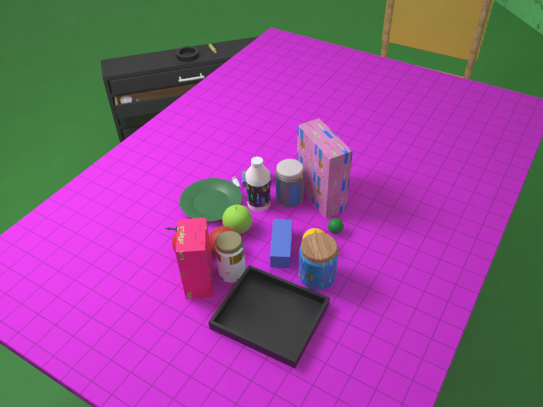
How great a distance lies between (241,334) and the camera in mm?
1112

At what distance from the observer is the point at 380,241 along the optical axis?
132.5 cm

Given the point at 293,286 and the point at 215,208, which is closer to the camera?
the point at 293,286

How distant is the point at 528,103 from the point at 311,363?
3.914 ft

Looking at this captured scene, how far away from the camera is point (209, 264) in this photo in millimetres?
1189

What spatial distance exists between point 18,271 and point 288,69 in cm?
113.4

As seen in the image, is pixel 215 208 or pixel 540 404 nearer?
pixel 215 208

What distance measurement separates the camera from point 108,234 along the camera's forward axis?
1.359 m

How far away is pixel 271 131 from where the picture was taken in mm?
1659

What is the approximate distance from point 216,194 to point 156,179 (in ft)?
0.624

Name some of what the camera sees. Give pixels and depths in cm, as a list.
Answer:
- ball (335, 225): 131.8 cm
- jar (318, 260): 114.9 cm
- block (281, 243): 126.9 cm
- bottle (258, 186): 134.5 cm

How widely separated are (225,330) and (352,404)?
0.296 metres

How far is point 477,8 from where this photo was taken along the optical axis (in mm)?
2103

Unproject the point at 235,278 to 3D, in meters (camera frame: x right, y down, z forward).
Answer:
(-0.083, 0.173, 1.225)

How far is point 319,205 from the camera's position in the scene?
54.75 inches

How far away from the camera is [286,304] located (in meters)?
1.190

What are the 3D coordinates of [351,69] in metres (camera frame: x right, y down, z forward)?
(0.288, -0.480, 1.917)

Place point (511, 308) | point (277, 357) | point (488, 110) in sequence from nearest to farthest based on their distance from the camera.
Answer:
point (277, 357) → point (488, 110) → point (511, 308)
